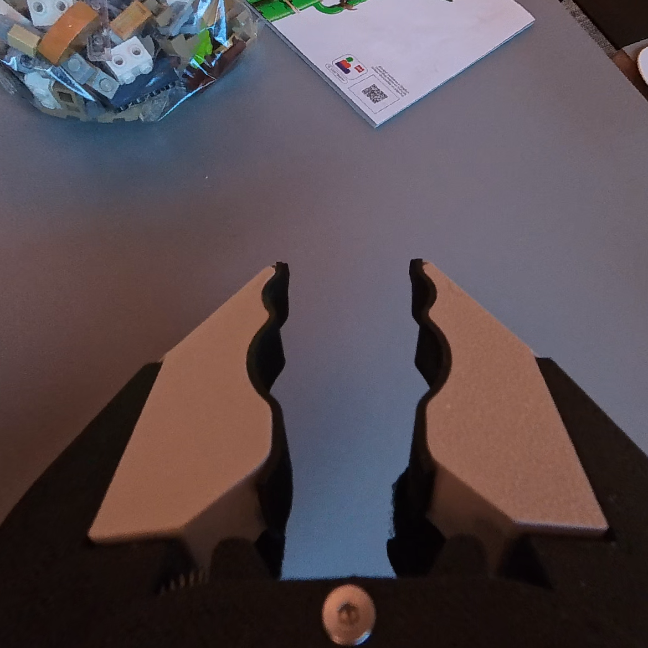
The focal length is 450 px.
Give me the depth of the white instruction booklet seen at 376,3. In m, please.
About 0.282 metres.
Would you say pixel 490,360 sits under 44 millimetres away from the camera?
No.
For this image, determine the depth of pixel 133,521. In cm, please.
About 6.7 centimetres.
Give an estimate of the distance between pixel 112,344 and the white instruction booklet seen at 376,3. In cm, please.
About 26.7 centimetres.
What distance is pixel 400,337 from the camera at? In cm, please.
About 21.1 centimetres.
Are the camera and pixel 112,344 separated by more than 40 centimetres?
No.
